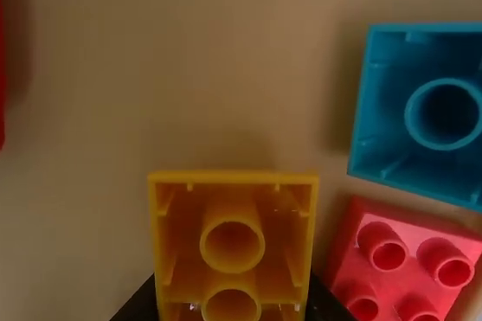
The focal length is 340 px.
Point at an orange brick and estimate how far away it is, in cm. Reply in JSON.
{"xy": [231, 283], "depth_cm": 7.0}
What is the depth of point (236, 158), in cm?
8.5
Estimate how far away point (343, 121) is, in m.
0.08
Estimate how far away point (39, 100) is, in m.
0.08
